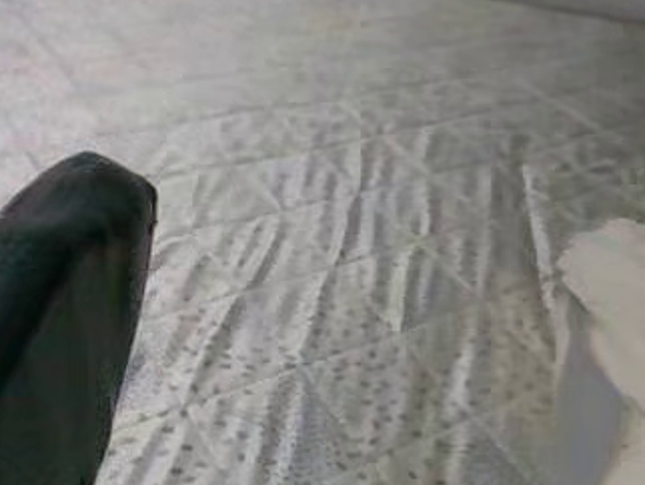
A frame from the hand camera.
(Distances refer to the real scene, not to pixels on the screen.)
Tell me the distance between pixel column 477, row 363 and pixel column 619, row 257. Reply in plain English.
~147 mm

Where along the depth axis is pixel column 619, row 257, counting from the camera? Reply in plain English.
Estimated at 626 mm.

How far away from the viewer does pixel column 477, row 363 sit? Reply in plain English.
Somewhere near 687 mm.

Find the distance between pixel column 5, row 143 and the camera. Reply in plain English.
Roughly 870 mm from the viewpoint.

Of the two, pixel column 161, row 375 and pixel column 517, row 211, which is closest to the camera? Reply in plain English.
Pixel column 161, row 375, it seems.

